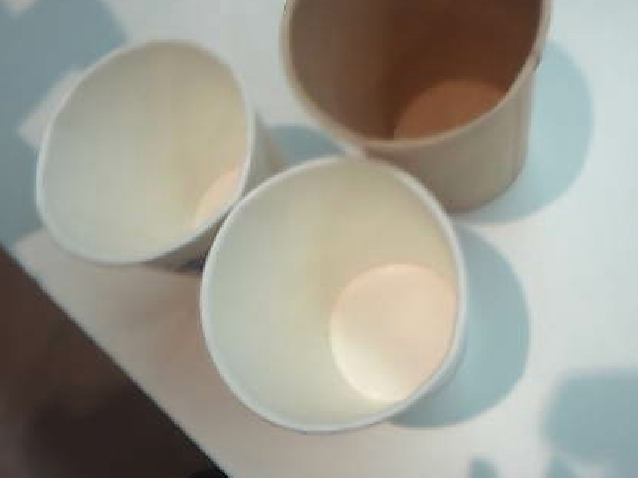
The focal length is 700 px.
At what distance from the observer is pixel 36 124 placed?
34.8cm

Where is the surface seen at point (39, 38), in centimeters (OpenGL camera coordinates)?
(-13.9, 10.0, -36.2)

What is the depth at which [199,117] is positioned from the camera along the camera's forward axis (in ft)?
0.841

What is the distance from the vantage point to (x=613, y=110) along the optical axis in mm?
257

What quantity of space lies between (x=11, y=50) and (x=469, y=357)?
0.274m

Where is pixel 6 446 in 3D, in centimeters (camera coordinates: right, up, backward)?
(-47.7, -31.8, -111.0)

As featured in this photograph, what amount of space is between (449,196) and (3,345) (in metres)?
1.081

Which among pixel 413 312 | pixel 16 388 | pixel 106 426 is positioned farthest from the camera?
pixel 16 388

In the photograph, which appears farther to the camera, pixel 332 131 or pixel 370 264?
pixel 370 264

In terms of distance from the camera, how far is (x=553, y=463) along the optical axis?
0.235m

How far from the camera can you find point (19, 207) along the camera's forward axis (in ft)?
1.111

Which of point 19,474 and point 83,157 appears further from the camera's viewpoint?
point 19,474

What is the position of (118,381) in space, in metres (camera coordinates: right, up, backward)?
(-0.296, -0.211, -1.064)

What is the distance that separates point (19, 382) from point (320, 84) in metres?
1.061

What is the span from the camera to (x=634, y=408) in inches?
9.08

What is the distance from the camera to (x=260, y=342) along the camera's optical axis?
0.216m

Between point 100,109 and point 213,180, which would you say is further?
point 213,180

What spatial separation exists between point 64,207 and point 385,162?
0.353ft

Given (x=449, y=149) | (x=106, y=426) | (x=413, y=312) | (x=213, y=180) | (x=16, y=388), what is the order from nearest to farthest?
(x=449, y=149)
(x=413, y=312)
(x=213, y=180)
(x=106, y=426)
(x=16, y=388)

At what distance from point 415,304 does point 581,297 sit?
60 mm

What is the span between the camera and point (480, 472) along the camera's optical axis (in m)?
0.242

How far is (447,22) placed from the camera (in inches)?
9.56

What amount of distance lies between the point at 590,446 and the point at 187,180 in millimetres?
184
